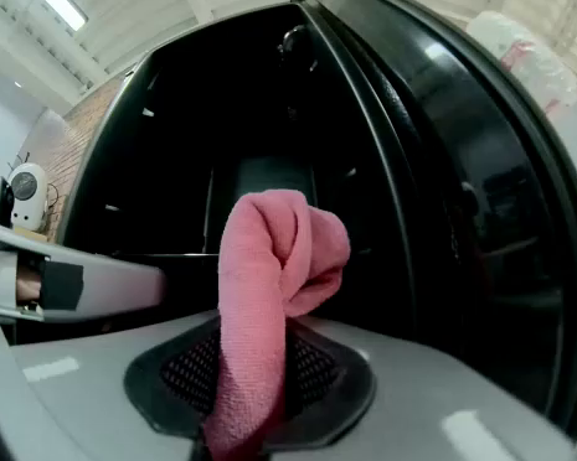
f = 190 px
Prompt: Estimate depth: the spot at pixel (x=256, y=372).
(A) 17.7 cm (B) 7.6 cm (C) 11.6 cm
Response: (B) 7.6 cm

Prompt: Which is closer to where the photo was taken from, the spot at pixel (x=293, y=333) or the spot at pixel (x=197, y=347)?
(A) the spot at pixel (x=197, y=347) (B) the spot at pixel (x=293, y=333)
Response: (A) the spot at pixel (x=197, y=347)

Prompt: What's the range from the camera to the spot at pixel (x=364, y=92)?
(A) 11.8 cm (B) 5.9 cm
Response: (A) 11.8 cm

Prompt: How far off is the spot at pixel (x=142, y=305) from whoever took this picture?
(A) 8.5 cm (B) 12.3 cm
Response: (A) 8.5 cm

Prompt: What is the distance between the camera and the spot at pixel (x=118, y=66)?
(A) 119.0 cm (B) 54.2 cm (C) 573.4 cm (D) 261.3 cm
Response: (A) 119.0 cm

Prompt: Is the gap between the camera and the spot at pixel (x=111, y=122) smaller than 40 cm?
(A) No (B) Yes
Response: (B) Yes

